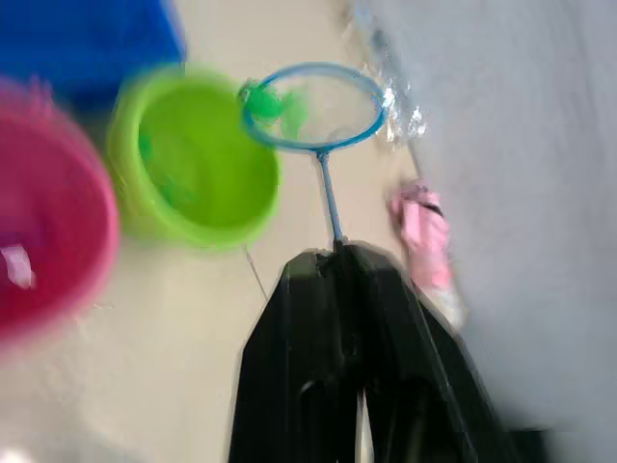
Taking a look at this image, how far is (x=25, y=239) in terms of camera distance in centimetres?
20.4

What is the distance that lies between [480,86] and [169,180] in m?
0.49

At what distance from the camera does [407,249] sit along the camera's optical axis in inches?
23.96

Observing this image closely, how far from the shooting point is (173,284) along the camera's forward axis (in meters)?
0.29

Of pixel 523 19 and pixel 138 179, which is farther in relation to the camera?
pixel 523 19

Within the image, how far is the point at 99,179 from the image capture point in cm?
18.8

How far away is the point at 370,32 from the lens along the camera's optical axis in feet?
1.97

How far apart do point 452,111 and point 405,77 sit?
0.10 m

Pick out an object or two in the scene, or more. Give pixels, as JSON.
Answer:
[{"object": "green fish", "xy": [274, 104]}]

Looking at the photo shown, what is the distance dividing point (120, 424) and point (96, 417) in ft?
0.06

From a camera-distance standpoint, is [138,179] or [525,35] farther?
[525,35]

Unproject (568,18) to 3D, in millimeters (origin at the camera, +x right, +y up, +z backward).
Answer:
(328, 264, -471)

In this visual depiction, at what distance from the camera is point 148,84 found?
213mm

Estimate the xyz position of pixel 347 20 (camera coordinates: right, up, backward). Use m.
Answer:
(0.059, 0.312, -0.565)

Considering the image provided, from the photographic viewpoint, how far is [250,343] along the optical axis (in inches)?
2.55

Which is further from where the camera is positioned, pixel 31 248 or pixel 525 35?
pixel 525 35

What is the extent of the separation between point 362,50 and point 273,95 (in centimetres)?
44.1

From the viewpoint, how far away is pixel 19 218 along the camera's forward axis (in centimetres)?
20.3
